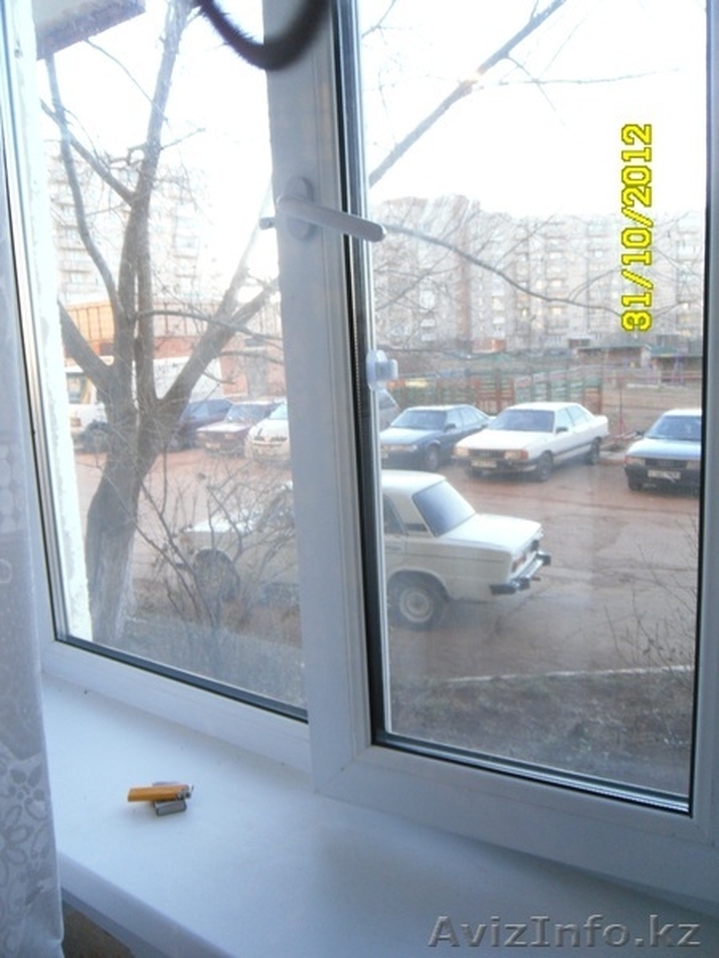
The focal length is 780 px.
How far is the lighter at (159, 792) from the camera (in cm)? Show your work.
Edges: (127, 796), (192, 789)
True span: about 8.4 cm
Span in pixels = sqrt((192 - 127)^2 + (796 - 789)^2) = 65 px
Depth = focal length * true span / span in pixels = 780 * 8.4 / 65 = 100.8 cm
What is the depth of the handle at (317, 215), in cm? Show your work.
Edges: (262, 217), (384, 238)
True span: about 13.0 cm
Span in pixels = sqrt((384 - 262)^2 + (238 - 217)^2) = 124 px
Depth = focal length * true span / span in pixels = 780 * 13.0 / 124 = 81.8 cm
